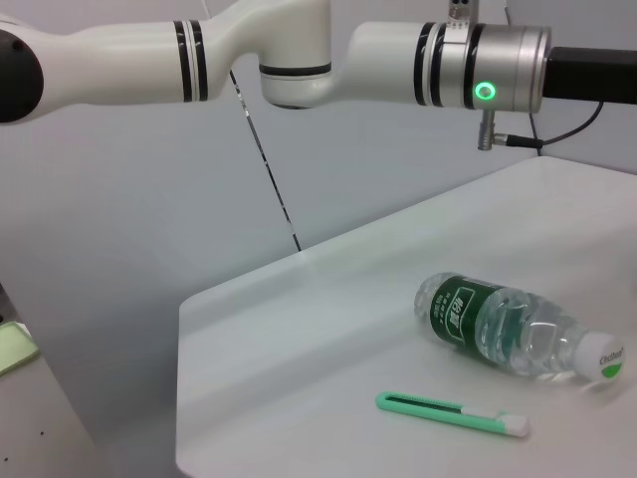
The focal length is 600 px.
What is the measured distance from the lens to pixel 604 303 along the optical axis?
52.2cm

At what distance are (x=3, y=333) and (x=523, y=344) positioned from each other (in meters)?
1.735

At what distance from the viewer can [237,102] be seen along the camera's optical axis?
84.6 centimetres

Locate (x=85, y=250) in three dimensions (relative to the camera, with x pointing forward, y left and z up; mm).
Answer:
(849, 336, -14)

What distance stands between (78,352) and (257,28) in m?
0.632

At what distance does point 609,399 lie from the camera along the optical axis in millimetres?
414

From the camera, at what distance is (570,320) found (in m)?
0.435

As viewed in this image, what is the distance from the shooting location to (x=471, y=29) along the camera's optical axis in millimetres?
426

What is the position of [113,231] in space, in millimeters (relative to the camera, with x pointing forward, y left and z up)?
(852, 297, 12)

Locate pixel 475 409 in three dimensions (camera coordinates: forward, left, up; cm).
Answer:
(43.4, -10.7, -12.1)

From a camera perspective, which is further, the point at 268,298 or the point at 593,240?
the point at 268,298

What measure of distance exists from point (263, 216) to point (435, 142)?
28.3 centimetres

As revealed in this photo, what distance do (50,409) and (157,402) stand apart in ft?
2.529

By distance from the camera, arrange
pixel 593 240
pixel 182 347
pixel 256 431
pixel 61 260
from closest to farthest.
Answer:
pixel 256 431, pixel 593 240, pixel 182 347, pixel 61 260

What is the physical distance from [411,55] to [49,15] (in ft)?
1.789

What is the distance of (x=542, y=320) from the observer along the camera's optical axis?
1.437 feet

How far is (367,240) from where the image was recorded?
856mm

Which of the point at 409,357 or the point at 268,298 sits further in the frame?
the point at 268,298

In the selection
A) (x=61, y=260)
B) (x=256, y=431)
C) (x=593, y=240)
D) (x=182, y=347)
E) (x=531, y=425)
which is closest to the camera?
(x=531, y=425)

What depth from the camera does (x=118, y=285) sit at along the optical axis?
2.869 feet

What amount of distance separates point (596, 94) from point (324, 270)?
45.3cm

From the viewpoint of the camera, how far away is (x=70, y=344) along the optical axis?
34.72 inches

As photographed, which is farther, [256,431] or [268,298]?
[268,298]
